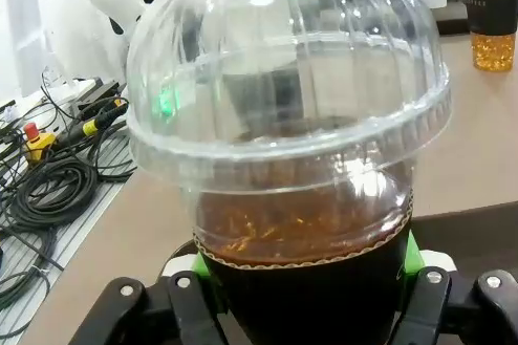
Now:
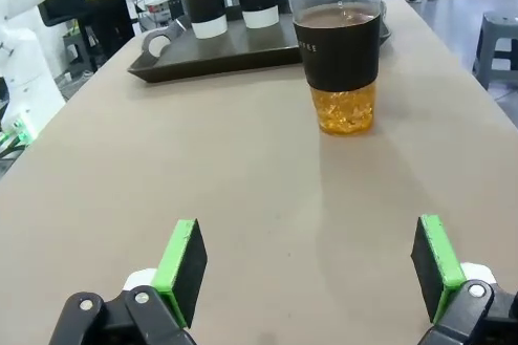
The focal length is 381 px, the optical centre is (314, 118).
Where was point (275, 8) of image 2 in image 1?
hidden
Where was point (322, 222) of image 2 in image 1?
[503, 110]
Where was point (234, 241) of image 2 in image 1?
[449, 121]
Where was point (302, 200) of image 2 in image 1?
[484, 101]
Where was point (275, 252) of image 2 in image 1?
[481, 124]
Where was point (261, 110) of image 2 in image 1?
hidden
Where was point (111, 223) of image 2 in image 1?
hidden
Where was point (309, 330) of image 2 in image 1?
out of view
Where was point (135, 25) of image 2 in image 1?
hidden
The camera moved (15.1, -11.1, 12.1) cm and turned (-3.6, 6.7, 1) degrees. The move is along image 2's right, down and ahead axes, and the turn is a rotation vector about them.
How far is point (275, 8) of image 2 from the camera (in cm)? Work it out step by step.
In image 1: hidden, so can't triangulate
Depth by eye: about 66.7 cm
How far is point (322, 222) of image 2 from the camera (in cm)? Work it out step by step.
In image 1: (503, 110)
Lens distortion: too large to triangulate
Depth by eye: about 27.0 cm
